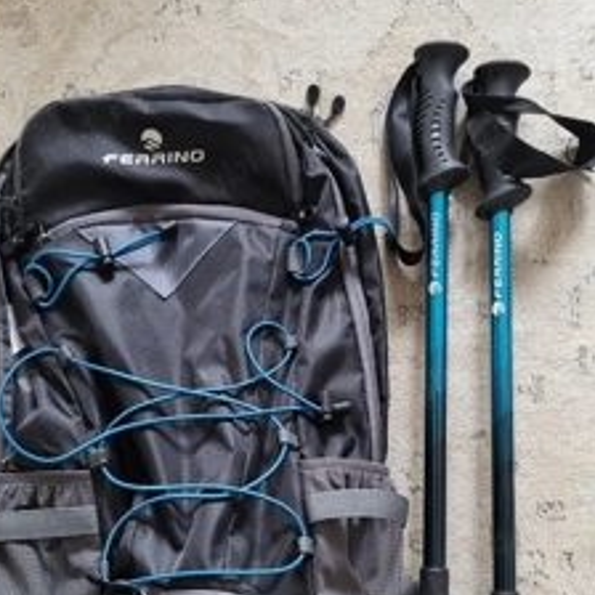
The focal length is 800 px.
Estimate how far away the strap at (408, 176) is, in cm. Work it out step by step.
Edges: (405, 68), (413, 266)
Actual span ≈ 17.3 cm
Span in the image = √((413 − 405)² + (266 − 68)²) = 198 px
Depth = focal length × actual span ÷ span in the image = 800 × 17.3 ÷ 198 = 69.9 cm
